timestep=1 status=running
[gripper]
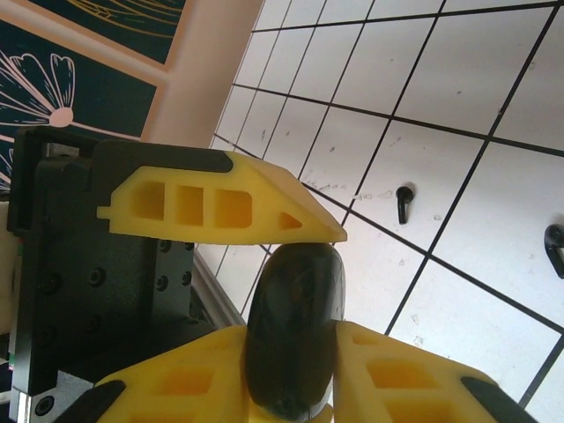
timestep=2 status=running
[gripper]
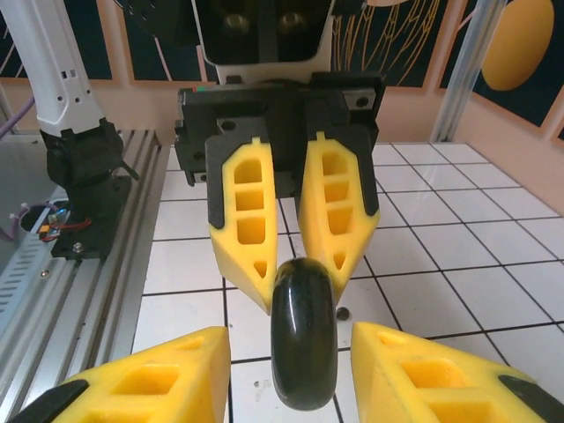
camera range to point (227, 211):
130 millimeters
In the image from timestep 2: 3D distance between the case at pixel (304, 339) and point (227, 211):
57 millimeters
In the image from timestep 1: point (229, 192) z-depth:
95 millimeters
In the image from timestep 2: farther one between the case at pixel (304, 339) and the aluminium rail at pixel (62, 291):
The aluminium rail
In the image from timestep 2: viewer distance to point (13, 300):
399 millimeters
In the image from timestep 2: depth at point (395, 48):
771 millimeters
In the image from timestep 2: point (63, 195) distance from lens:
568 millimeters
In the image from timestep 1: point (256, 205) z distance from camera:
92 millimeters
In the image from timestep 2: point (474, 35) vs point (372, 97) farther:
Point (474, 35)
